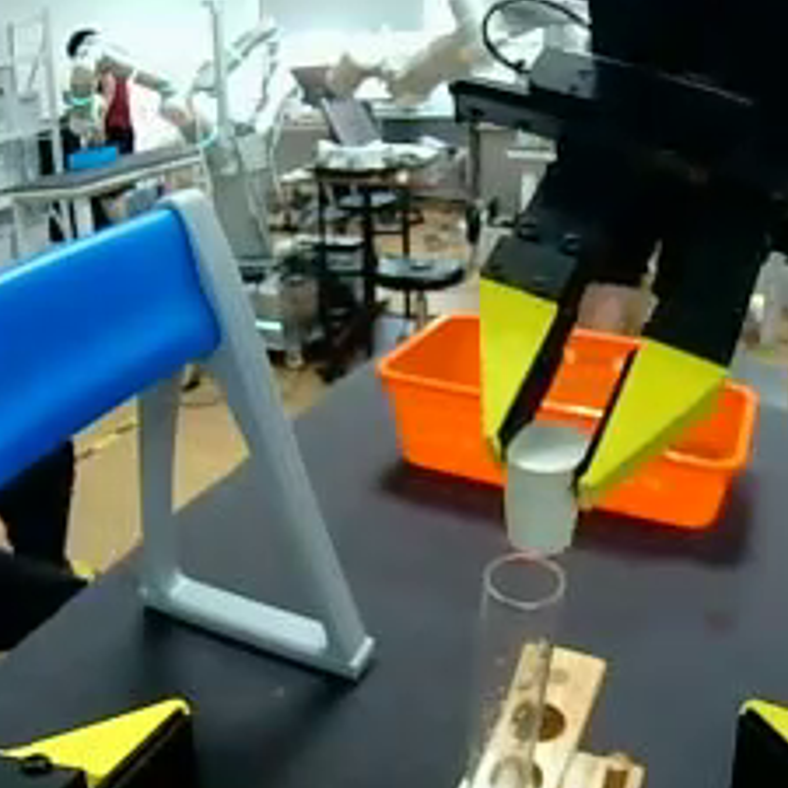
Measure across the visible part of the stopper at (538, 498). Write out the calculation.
Real span ≈ 2.9 cm
Edge pixels: (528, 551), (553, 424)
Span in the image = √((553 − 528)² + (551 − 424)²) = 129 px
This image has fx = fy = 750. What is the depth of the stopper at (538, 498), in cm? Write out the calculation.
Distance = focal length × real span ÷ span in the image = 750 × 2.9 ÷ 129 = 16.9 cm
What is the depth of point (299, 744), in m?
0.375
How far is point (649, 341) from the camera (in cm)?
15.8
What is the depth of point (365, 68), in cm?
168.1
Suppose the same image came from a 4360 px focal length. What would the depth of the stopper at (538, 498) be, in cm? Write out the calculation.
Distance = focal length × real span ÷ span in the image = 4360 × 2.9 ÷ 129 = 98.0 cm
